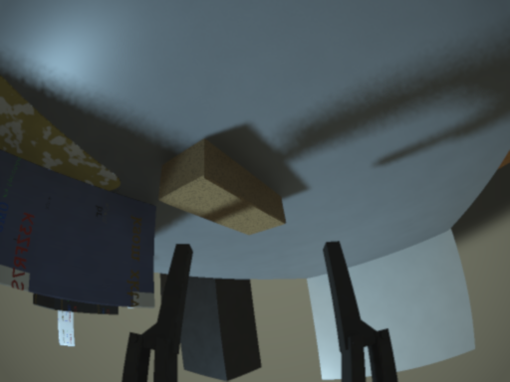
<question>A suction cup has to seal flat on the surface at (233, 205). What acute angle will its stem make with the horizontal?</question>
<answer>around 90 deg</answer>
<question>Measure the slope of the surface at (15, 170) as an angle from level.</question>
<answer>around 90 deg</answer>
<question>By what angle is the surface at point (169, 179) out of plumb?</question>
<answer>around 0 deg</answer>
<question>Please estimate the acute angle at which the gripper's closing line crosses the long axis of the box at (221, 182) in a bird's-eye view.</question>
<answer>around 59 deg</answer>
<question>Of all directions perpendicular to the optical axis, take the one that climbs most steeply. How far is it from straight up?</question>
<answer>around 28 deg</answer>
